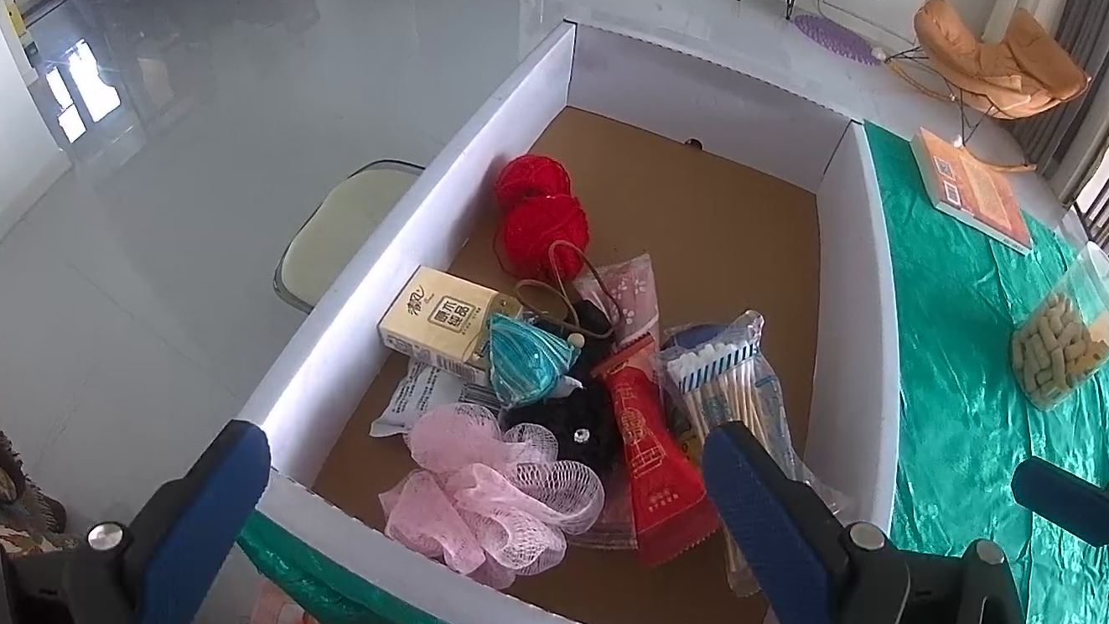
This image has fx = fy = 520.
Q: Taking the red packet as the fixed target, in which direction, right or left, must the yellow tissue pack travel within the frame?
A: right
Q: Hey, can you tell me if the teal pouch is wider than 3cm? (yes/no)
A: yes
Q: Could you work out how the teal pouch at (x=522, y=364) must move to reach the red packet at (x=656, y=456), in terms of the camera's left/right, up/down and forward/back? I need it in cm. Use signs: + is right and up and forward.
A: (6.7, -4.3, -4.6)
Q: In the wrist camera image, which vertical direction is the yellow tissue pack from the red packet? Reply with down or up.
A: up
